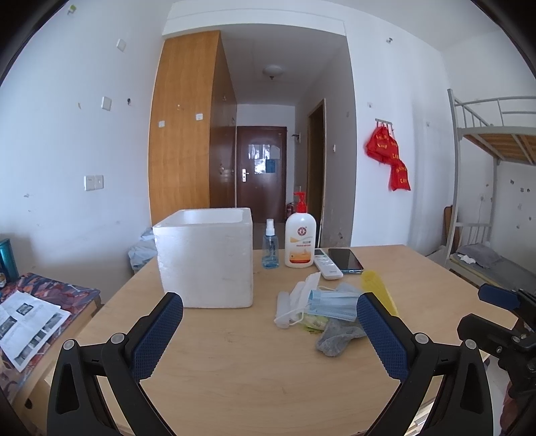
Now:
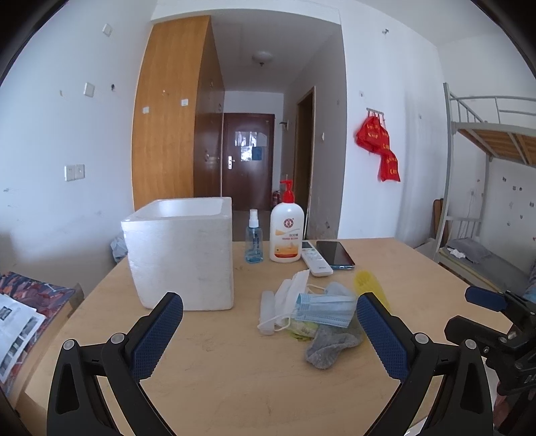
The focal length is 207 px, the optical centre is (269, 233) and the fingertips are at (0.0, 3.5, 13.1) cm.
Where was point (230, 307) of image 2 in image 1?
[249, 305]
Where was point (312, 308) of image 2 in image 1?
[323, 302]
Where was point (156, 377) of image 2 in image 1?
[179, 366]
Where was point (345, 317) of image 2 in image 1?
[352, 311]
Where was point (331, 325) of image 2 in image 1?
[340, 318]
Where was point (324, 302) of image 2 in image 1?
[334, 297]
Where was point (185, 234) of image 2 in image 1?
[212, 239]
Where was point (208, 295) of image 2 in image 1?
[230, 293]
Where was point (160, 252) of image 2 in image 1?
[189, 255]
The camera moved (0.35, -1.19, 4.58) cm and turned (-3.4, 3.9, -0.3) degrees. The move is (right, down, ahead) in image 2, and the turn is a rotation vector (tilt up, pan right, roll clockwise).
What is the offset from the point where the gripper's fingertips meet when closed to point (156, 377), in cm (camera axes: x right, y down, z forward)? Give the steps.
In image 1: (179, 366)
Lens distortion: too large to triangulate
Depth by eye ≈ 18.1 cm
Right of the camera ≈ -14.1 cm
Down from the camera ≈ 18.0 cm
Offset = (right, down, depth) − fingertips = (-14.1, 18.0, 18.1) − (0.0, 3.5, 13.1) = (-14.1, 14.5, 5.0) cm
Would closing now pinch that exact spot? no
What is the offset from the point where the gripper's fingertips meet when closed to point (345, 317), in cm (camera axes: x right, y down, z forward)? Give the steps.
In image 1: (352, 311)
Lens distortion: large, but it mostly cancels out here
With the camera's turn undone = (352, 311) rotated by (3.4, -3.9, 0.3) degrees = (334, 296)
Disparity in y = 296 − 317 = -21 px
Pixels from centre = 296 − 233 = 63 px
Depth = (focal length × move down − pixels from centre × move ahead) / disparity = (207 × (-1.19) − 63 × 4.58) / (-21) = (-246.33 − 288.54) / (-21) = -534.87 / (-21) = 25.5 cm
Right of the camera ≈ 10.5 cm
Down from the camera ≈ 11.5 cm
Offset = (right, down, depth) − fingertips = (10.5, 11.5, 25.5) − (0.0, 3.5, 13.1) = (10.5, 8.0, 12.4) cm
Would closing now pinch that exact spot? no
